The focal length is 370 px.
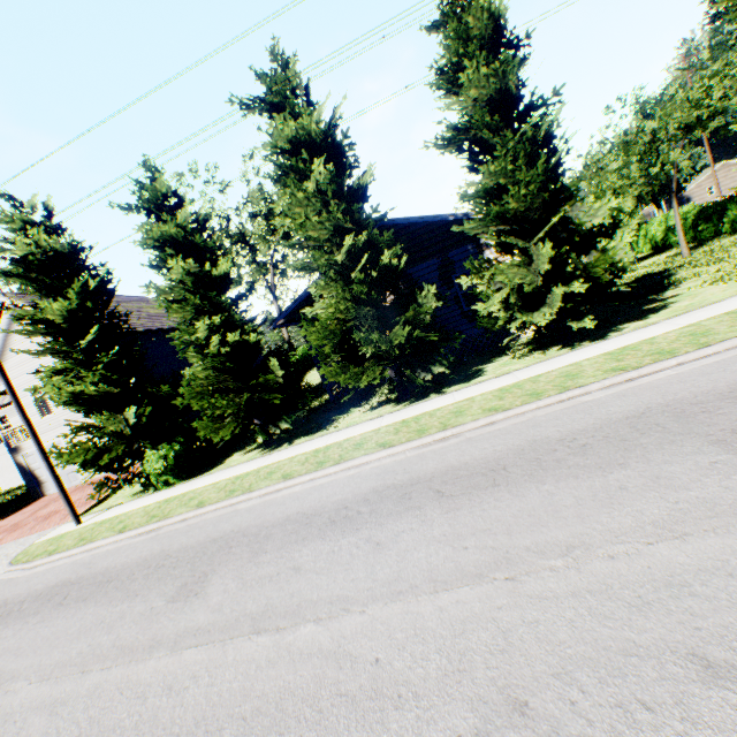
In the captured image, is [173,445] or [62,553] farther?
[173,445]

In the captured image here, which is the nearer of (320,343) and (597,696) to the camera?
(597,696)

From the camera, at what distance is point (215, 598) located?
5414mm

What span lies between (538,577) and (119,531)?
1133 centimetres

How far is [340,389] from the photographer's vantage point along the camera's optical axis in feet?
61.2

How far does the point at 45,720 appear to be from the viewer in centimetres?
430

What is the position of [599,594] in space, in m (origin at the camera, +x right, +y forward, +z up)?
(1.99, 3.18, -1.95)

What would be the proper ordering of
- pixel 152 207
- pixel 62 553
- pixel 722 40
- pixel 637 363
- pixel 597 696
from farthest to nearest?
pixel 722 40 > pixel 152 207 > pixel 62 553 > pixel 637 363 > pixel 597 696

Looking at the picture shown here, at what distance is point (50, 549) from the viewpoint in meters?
11.4

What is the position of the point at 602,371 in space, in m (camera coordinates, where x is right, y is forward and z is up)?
(5.09, 8.00, -0.06)

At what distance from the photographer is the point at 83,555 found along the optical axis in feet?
32.5

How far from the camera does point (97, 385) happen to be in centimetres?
1400

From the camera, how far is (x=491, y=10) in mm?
9734

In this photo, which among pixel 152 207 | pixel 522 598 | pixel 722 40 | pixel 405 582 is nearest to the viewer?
pixel 522 598

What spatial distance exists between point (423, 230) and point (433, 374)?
19.7 feet

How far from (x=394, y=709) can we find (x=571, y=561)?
2090 mm

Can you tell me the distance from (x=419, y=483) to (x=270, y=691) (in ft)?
12.0

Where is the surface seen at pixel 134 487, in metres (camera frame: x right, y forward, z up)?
(-10.59, 16.66, -5.39)

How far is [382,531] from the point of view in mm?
5426

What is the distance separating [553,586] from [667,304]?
12205 millimetres

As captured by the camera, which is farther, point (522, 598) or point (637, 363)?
point (637, 363)

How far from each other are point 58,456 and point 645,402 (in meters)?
17.6

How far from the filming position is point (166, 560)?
24.5 feet
